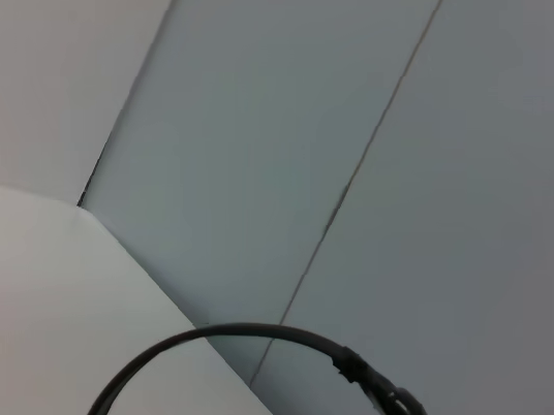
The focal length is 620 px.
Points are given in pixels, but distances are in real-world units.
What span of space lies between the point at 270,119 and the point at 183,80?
0.166 metres

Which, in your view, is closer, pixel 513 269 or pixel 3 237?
pixel 513 269

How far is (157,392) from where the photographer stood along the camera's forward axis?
483 mm

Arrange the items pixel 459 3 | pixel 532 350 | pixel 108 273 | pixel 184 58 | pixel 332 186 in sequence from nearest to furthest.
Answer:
pixel 532 350 < pixel 459 3 < pixel 332 186 < pixel 108 273 < pixel 184 58

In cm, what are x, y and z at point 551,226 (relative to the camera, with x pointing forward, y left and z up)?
(43.0, -18.5, -1.3)

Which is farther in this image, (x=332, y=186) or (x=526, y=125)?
(x=332, y=186)

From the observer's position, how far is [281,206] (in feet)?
2.011

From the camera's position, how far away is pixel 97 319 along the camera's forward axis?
1.809 ft

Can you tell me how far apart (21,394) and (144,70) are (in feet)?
1.674

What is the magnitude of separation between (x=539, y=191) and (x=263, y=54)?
340mm

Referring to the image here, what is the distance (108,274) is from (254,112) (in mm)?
232

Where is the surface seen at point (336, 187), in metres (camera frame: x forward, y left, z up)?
(0.573, -0.054, 0.018)

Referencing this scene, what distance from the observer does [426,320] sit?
482 millimetres

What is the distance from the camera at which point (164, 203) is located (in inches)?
28.94

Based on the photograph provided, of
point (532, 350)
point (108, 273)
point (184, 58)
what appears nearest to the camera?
point (532, 350)

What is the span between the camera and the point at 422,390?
0.472 metres

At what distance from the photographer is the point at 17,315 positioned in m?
0.491

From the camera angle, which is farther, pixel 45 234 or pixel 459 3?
pixel 45 234

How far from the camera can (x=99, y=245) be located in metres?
0.736

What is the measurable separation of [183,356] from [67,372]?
0.132 m

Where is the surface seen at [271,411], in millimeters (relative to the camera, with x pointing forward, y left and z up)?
(571, 5, -184)

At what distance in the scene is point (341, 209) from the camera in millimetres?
563

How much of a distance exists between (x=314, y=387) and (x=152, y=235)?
29.1 centimetres
